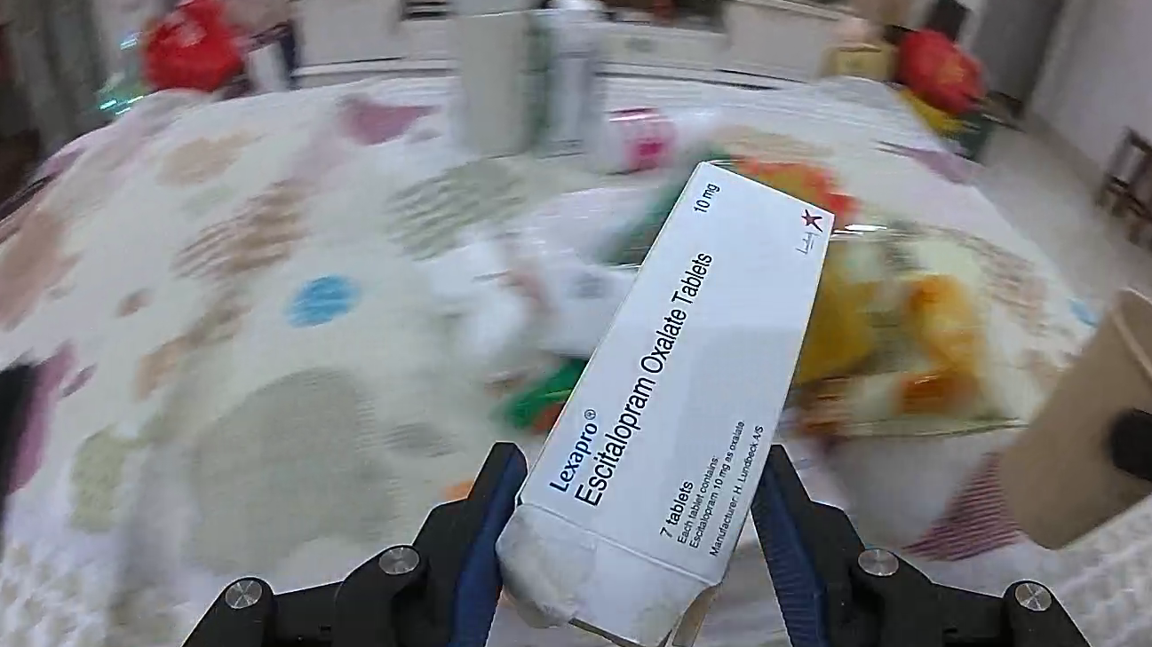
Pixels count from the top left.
### Down or up: in the picture, where is the long white cardboard medicine box @ (632, 507) compared with the red plastic bag @ (212, 62)?
Down

### In the wrist camera image, does the long white cardboard medicine box @ (632, 507) need to be moved right or left to be at the red plastic bag @ (212, 62)?
Left

### The gripper's maximum opening is 90 millimeters. Is the long white cardboard medicine box @ (632, 507) narrow enough to go between the fingers?
Yes

### Would a robot that picked up the red plastic bag @ (212, 62) and carried it to the long white cardboard medicine box @ (632, 507) need to move it farther from the camera or closer to the camera?
Closer

